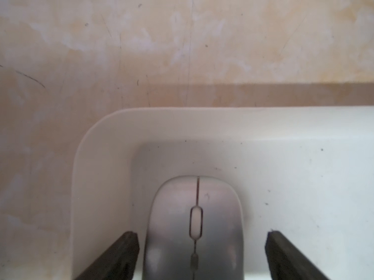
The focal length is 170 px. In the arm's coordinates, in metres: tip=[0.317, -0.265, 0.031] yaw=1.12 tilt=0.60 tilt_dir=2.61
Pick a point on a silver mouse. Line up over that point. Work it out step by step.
Silver mouse: at (192, 196)
Going straight down, the gripper lands at: (199, 241)
Gap right in the image ≈ -0.004 m
Gap up in the image ≈ 0.024 m
Image right, in the arm's axes = (cos(yaw), sin(yaw)) = (cos(1.12), sin(1.12)) = (0.436, 0.900)
Image up, in the arm's axes = (-sin(yaw), cos(yaw)) = (-0.900, 0.436)
Move = gap right × image right + gap up × image up = -0.004 × (0.436, 0.900) + 0.024 × (-0.900, 0.436) = (-0.023, 0.007) m
Goal = tip + move = (0.317, -0.265) + (-0.023, 0.007) = (0.294, -0.258) m
Distance to move = √((-0.023)² + 0.007²) = 0.024 m
Lined up before the move (within 0.02 m)? 0.024 ≥ 0.02, so no
